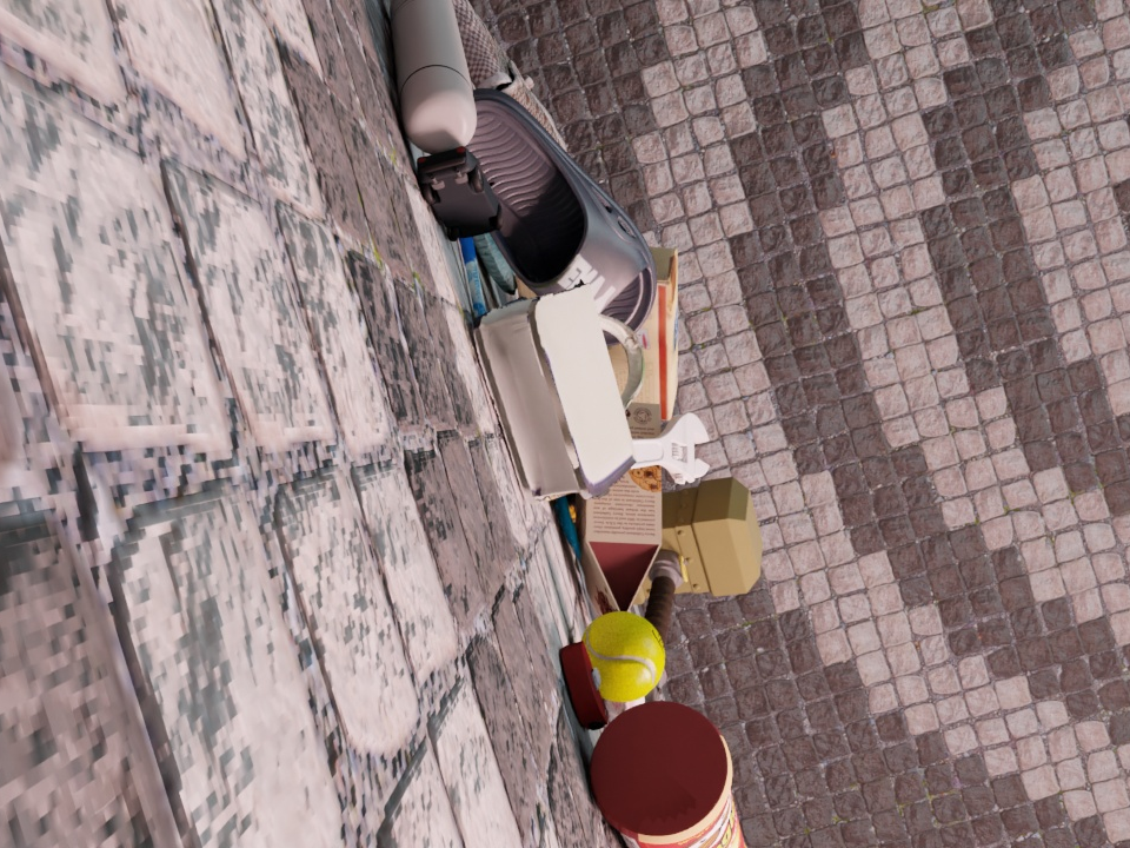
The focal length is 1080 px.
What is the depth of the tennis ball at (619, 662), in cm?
80.8
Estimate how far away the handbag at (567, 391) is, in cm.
82.9
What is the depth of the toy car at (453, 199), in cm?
76.4
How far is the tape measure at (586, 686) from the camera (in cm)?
71.7
